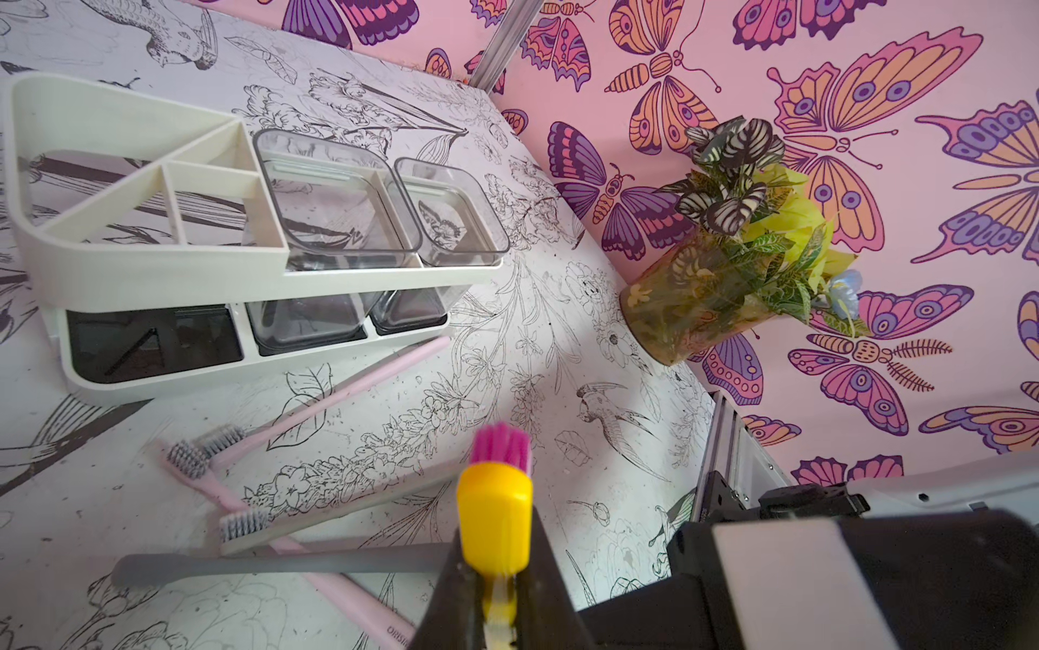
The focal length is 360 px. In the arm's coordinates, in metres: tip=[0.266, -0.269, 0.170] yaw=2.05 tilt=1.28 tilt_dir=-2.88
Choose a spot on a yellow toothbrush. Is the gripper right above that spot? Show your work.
Yellow toothbrush: pixel (494, 515)
Going straight down, the gripper lands at: (331, 599)
Error right in the picture: about -0.021 m (as if seen from straight overhead; perspective puts the point's pixel right of the landing spot)
Error up in the picture: about -0.007 m (as if seen from straight overhead; perspective puts the point's pixel above the landing spot)
Picture right, in the arm's axes = (cos(yaw), sin(yaw)) = (cos(2.05), sin(2.05)) = (-0.461, 0.887)
Picture up, in the arm's axes = (-sin(yaw), cos(yaw)) = (-0.887, -0.461)
Move = error right * picture right + error up * picture up = -0.021 * (-0.461, 0.887) + (-0.007) * (-0.887, -0.461) = (0.016, -0.015) m
New position = tip + move = (0.266, -0.269) + (0.016, -0.015) = (0.282, -0.284) m
Length of the move = sqrt(0.016^2 + (-0.015)^2) = 0.022 m
Lined up (within 0.02 m)? 0.022 >= 0.02, so no
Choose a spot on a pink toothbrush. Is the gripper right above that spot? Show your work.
Pink toothbrush: pixel (348, 388)
Going straight down, the gripper lands at: (331, 599)
Error right in the picture: about -0.024 m (as if seen from straight overhead; perspective puts the point's pixel right of the landing spot)
Error up in the picture: about 0.107 m
Picture right, in the arm's axes = (cos(yaw), sin(yaw)) = (cos(2.05), sin(2.05)) = (-0.461, 0.887)
Picture up, in the arm's axes = (-sin(yaw), cos(yaw)) = (-0.887, -0.461)
Move = error right * picture right + error up * picture up = -0.024 * (-0.461, 0.887) + 0.107 * (-0.887, -0.461) = (-0.084, -0.071) m
New position = tip + move = (0.266, -0.269) + (-0.084, -0.071) = (0.182, -0.340) m
Length of the move = sqrt((-0.084)^2 + (-0.071)^2) = 0.110 m
Lined up (within 0.02 m)? 0.110 >= 0.02, so no
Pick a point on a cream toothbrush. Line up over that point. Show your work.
Cream toothbrush: pixel (339, 517)
Going straight down, the gripper lands at: (331, 599)
Error right in the picture: about -0.008 m (as if seen from straight overhead; perspective puts the point's pixel right of the landing spot)
Error up in the picture: about 0.035 m
Picture right, in the arm's axes = (cos(yaw), sin(yaw)) = (cos(2.05), sin(2.05)) = (-0.461, 0.887)
Picture up, in the arm's axes = (-sin(yaw), cos(yaw)) = (-0.887, -0.461)
Move = error right * picture right + error up * picture up = -0.008 * (-0.461, 0.887) + 0.035 * (-0.887, -0.461) = (-0.027, -0.023) m
New position = tip + move = (0.266, -0.269) + (-0.027, -0.023) = (0.239, -0.292) m
Length of the move = sqrt((-0.027)^2 + (-0.023)^2) = 0.035 m
Already lined up (within 0.02 m)? 0.035 >= 0.02, so no
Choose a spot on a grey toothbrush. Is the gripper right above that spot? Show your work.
Grey toothbrush: pixel (269, 562)
Going straight down, the gripper lands at: (331, 599)
Error right in the picture: about -0.035 m
Error up in the picture: about 0.011 m
Picture right, in the arm's axes = (cos(yaw), sin(yaw)) = (cos(2.05), sin(2.05)) = (-0.461, 0.887)
Picture up, in the arm's axes = (-sin(yaw), cos(yaw)) = (-0.887, -0.461)
Move = error right * picture right + error up * picture up = -0.035 * (-0.461, 0.887) + 0.011 * (-0.887, -0.461) = (0.006, -0.036) m
New position = tip + move = (0.266, -0.269) + (0.006, -0.036) = (0.272, -0.305) m
Length of the move = sqrt(0.006^2 + (-0.036)^2) = 0.036 m
Lined up (within 0.02 m)? 0.036 >= 0.02, so no
